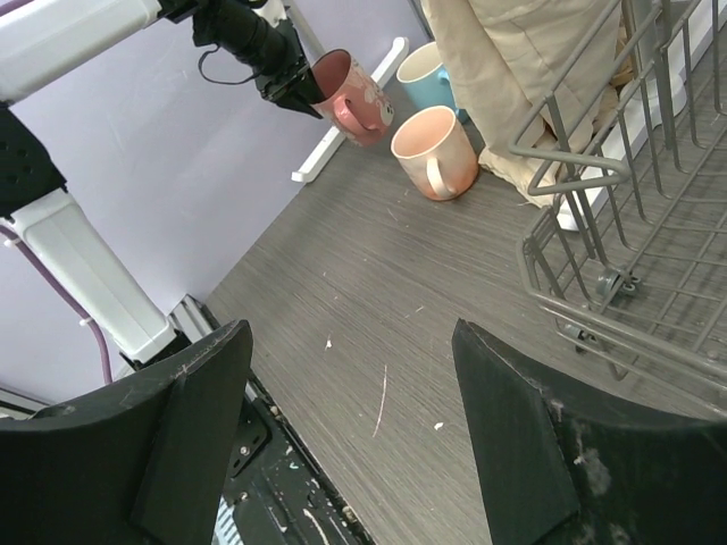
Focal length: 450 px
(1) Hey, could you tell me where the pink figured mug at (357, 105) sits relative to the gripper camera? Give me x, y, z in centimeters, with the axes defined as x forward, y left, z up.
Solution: (59.9, 0.0, 23.3)
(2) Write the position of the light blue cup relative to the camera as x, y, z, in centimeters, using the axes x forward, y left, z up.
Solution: (58.7, -8.7, 26.6)
